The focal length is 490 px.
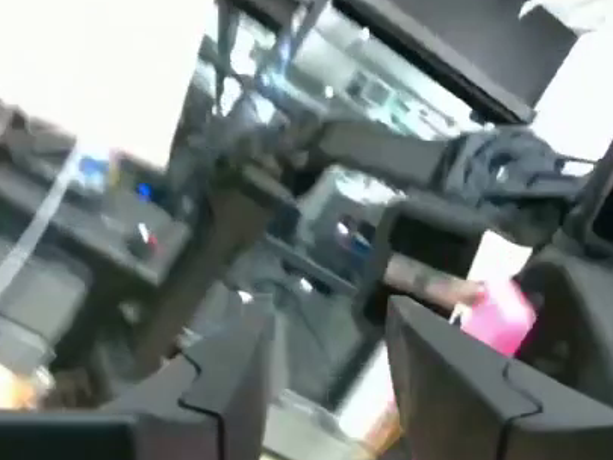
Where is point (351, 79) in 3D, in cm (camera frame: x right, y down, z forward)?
(33.3, -111.9, 366.1)

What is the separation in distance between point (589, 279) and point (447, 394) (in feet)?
0.412

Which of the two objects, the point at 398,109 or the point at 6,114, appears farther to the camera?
the point at 398,109

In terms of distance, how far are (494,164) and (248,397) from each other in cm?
27.9

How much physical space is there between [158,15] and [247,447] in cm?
38.2

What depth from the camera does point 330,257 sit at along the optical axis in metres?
3.884

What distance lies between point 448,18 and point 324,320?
91.01 inches

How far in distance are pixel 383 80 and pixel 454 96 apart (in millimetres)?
533

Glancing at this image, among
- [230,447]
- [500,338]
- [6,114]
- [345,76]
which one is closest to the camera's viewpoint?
[230,447]

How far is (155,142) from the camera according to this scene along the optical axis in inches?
15.54

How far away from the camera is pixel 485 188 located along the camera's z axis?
0.307 m

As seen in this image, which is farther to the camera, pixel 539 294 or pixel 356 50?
pixel 356 50

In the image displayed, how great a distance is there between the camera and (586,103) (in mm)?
3338

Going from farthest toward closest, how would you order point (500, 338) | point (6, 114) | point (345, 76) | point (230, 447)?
point (345, 76) → point (6, 114) → point (500, 338) → point (230, 447)

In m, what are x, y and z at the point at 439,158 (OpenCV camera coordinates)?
(0.094, -0.051, 0.353)

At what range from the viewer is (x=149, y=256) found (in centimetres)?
96.9

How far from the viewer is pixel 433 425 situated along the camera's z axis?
0.081 meters

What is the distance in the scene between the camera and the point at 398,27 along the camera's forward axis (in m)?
3.202

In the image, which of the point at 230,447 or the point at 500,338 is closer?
the point at 230,447

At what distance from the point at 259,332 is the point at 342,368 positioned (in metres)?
3.913

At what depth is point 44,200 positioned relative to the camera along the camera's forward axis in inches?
36.59

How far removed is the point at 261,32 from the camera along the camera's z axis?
3.300m

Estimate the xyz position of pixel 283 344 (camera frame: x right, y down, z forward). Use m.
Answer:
(-0.180, 0.886, 3.796)
